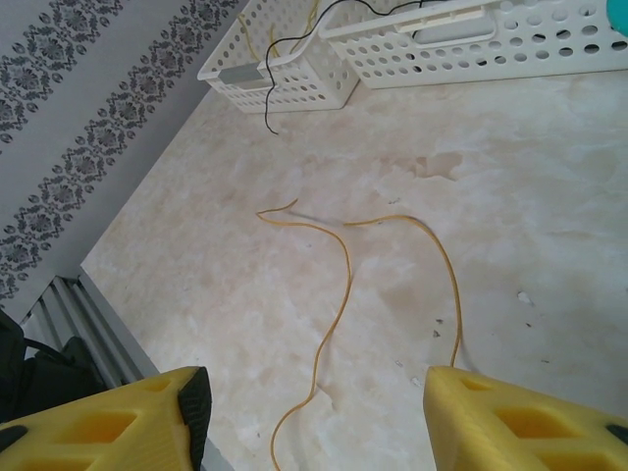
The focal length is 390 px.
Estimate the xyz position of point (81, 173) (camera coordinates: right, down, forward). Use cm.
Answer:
(-39.3, -11.3, 64.8)

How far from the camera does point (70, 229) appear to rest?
2.151ft

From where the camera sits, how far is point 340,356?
0.893 feet

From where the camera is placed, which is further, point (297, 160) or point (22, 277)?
point (22, 277)

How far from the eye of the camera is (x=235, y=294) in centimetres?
36.9

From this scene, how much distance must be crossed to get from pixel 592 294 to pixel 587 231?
40 millimetres

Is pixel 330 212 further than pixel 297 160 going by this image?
No

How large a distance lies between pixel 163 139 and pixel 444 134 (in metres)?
0.571

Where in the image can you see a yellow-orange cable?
(348, 271)

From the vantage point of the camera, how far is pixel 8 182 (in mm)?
585

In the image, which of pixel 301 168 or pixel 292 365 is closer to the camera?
pixel 292 365

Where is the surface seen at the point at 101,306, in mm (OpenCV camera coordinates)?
(-295, 93, 531)

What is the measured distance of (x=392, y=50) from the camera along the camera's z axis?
0.336 meters

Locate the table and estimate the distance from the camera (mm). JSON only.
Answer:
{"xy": [530, 167], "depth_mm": 262}

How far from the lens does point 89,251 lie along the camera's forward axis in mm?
685

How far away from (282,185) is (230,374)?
19.7 cm

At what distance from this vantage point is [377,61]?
0.358m

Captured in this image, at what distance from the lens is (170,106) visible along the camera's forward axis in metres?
0.716

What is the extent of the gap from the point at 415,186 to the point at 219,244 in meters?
0.224
